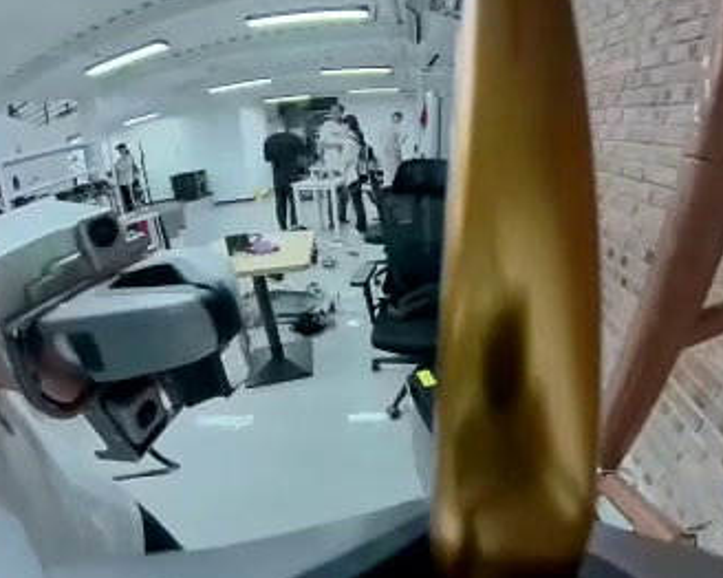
Q: Distance from the pole at 706,111 to the surface at 208,188? Use a full sentence.
A: Between the surface at 208,188 and the pole at 706,111, the distance is 20.7 feet.
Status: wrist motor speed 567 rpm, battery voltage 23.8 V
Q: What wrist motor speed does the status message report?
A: 567 rpm
Q: depth from camera for the surface at 397,369
Use a full sentence.
A: In this image, the depth of the surface at 397,369 is roughly 6.4 feet.
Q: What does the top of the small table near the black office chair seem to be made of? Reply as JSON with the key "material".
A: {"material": "wood"}
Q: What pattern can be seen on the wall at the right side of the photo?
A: Rows of bricks
Q: What distance separates the surface at 591,60 from the camera? Use a full sentence.
A: The camera sees the surface at 591,60 at a depth of 3.1 feet.
Q: Camera distance of the pole at 706,111? Use a full sentence.
A: The z-distance from the camera to the pole at 706,111 is 0.3 feet.
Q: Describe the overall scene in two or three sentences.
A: This is a bright indoor workspace with a pale, shiny floor and long ceiling lights, where several people are standing in the background. A small table and a black office chair stand in the middle, with some clutter on the floor behind them. A shiny golden object blocks part of the view up close, and a grey and white device with cameras is on the left.
